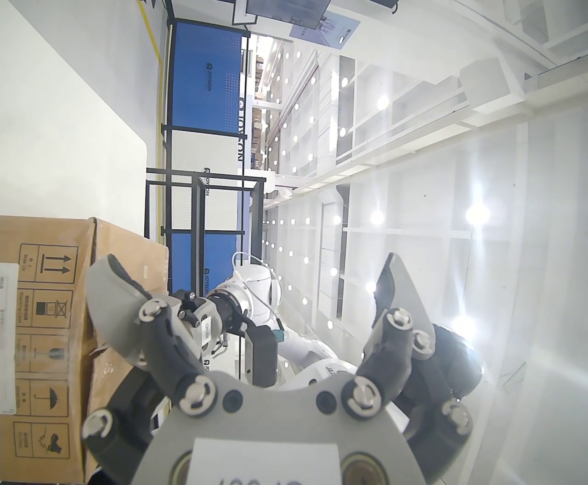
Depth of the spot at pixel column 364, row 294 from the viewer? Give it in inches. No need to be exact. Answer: Roughly 206 inches
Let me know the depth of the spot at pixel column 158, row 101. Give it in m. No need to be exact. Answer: Roughly 2.66 metres
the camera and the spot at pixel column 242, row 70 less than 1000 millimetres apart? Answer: Nope
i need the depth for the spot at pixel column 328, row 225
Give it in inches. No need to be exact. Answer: Roughly 254 inches
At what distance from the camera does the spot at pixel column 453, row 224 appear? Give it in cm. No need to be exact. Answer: Roughly 384 centimetres
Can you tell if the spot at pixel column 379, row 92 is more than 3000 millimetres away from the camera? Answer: Yep
